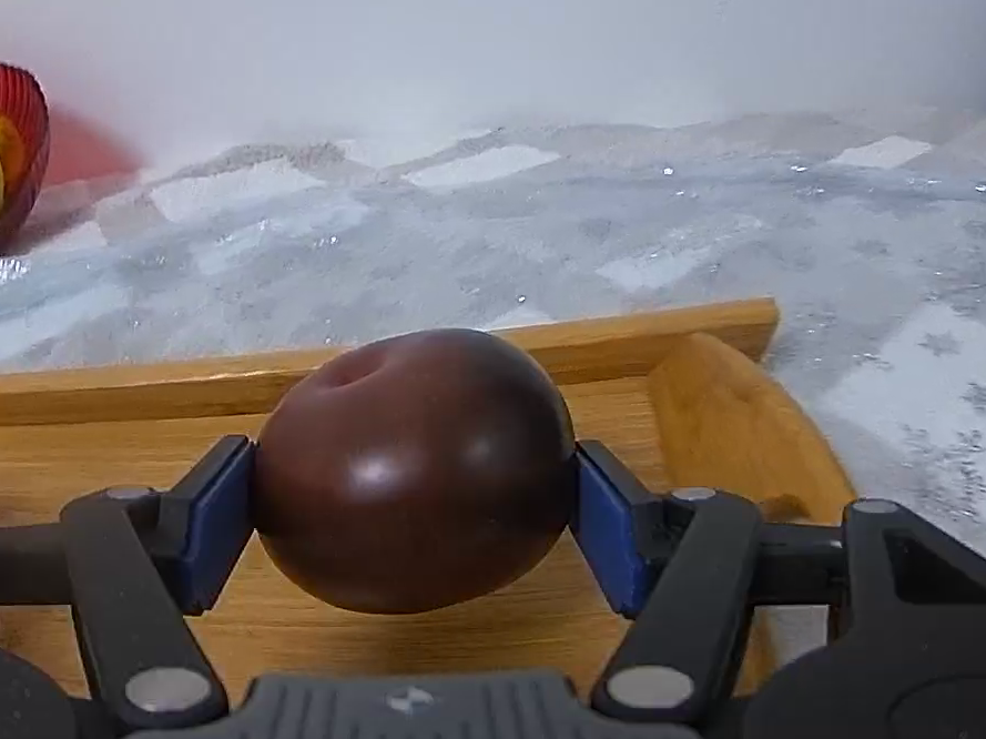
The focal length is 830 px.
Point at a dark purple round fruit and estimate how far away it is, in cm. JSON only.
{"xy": [410, 472], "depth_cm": 11.8}
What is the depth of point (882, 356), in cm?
24.7
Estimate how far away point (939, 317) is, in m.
0.259
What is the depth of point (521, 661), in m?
0.170
